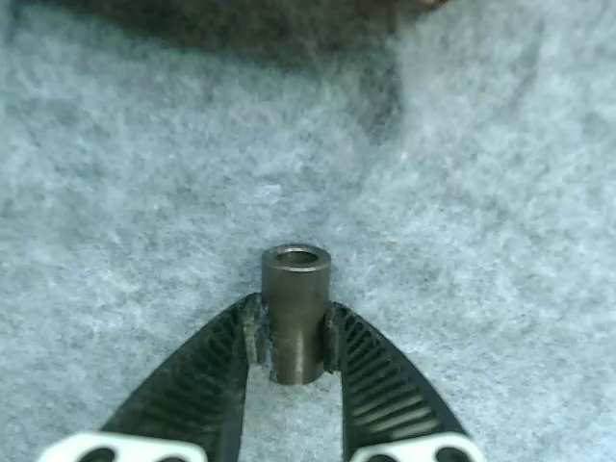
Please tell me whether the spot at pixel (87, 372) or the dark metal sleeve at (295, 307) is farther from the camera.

The spot at pixel (87, 372), I'd say.

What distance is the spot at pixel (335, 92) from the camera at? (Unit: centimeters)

Looks like 10.2 cm.

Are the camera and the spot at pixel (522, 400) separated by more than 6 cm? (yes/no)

Yes

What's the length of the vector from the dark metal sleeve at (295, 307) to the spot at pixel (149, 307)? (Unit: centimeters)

Just about 4.6 cm.

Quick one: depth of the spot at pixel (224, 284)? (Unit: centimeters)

Maybe 12.1 cm.

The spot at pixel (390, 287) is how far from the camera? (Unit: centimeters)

The spot at pixel (390, 287) sits about 11.8 cm away.

